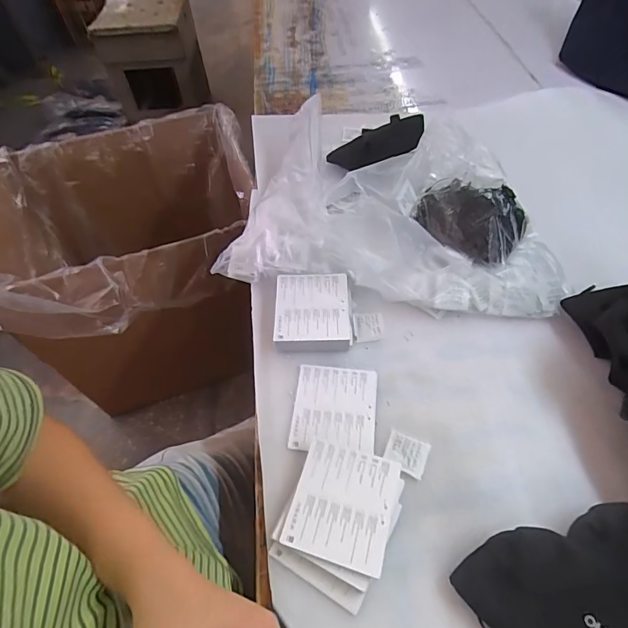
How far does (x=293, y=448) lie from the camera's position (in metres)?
0.437

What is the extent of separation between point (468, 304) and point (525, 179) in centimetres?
59.3

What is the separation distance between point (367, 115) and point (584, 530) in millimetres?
758

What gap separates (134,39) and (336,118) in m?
1.746

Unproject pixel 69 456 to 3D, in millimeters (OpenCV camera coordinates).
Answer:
(-195, 114, 330)

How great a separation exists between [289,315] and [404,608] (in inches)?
12.32

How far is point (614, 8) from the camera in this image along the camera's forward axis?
34.33 inches

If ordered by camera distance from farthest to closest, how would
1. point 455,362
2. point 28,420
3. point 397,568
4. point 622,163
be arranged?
point 622,163 → point 455,362 → point 397,568 → point 28,420

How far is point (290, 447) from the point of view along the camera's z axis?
43.7cm

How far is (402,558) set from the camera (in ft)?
1.239

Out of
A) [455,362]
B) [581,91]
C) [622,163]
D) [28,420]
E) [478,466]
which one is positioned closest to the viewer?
[28,420]

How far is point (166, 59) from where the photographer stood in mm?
2012

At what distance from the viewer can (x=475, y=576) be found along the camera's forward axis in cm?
34.9

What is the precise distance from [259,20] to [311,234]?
3.450ft

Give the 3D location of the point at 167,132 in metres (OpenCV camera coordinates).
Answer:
(-0.396, -0.490, 1.112)

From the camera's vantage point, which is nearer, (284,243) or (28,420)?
(28,420)

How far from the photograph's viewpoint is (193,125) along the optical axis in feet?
3.720

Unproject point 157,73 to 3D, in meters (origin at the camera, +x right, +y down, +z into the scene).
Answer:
(-0.795, -1.225, 2.100)

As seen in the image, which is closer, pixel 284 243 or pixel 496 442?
pixel 496 442

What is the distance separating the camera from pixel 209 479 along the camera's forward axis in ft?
1.613

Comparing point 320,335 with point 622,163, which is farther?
point 622,163

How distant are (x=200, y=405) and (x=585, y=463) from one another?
3.634 ft

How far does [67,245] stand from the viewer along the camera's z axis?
1.247 m
